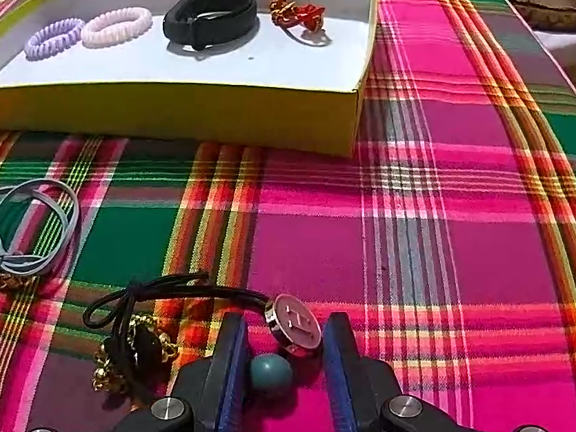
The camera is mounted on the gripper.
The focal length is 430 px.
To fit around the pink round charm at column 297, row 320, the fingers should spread 0.02 metres.
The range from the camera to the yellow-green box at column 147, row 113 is 0.18 metres.
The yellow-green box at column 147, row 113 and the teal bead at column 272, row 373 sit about 0.12 metres from each other.
